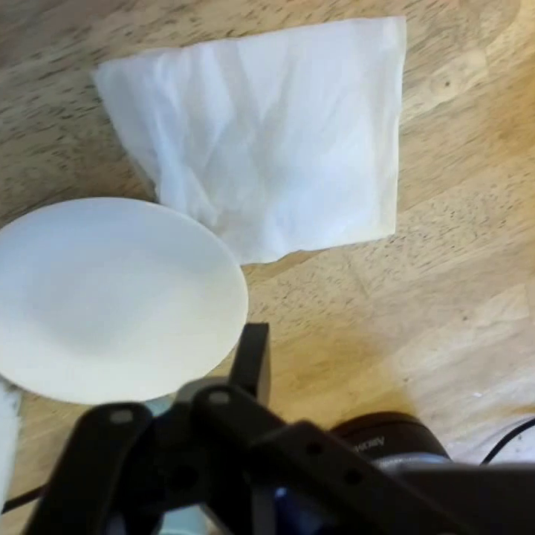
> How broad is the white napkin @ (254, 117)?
15.9 cm, roughly.
